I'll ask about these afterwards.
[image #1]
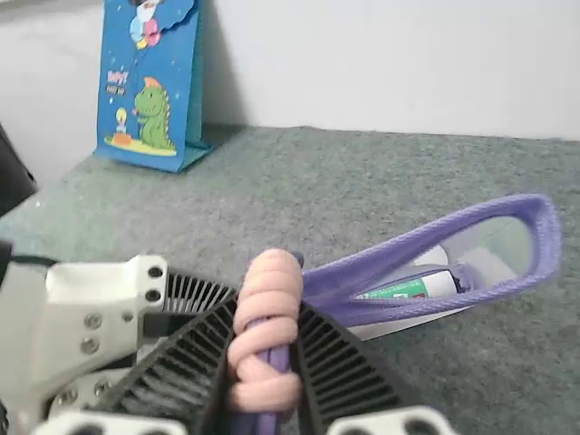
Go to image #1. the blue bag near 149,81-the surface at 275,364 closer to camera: surface at 275,364
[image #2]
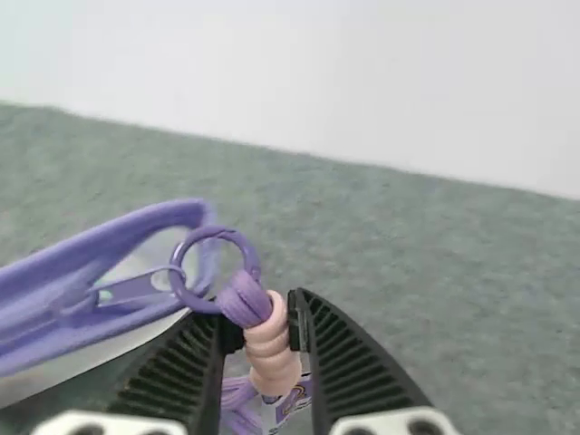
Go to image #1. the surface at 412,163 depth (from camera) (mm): 493
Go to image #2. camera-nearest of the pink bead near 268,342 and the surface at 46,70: pink bead near 268,342
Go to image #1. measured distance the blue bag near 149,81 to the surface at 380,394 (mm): 616
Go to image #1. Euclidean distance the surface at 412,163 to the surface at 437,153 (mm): 34
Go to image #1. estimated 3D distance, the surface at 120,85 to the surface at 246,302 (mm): 634
